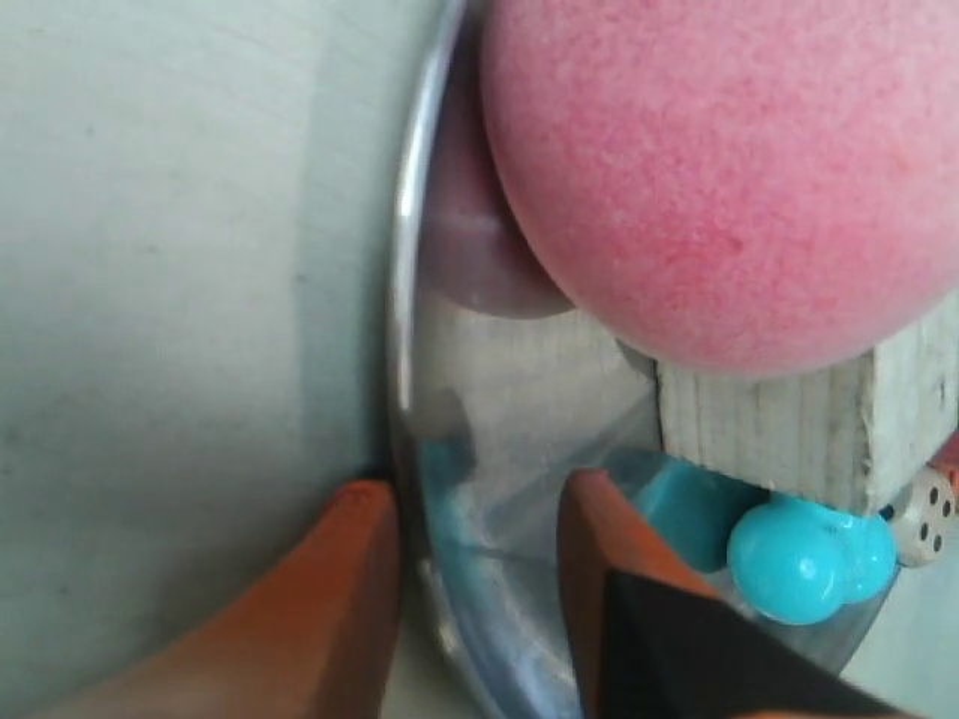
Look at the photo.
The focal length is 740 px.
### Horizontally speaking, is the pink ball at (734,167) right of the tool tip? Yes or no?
Yes

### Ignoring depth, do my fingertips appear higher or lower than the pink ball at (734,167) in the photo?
Lower

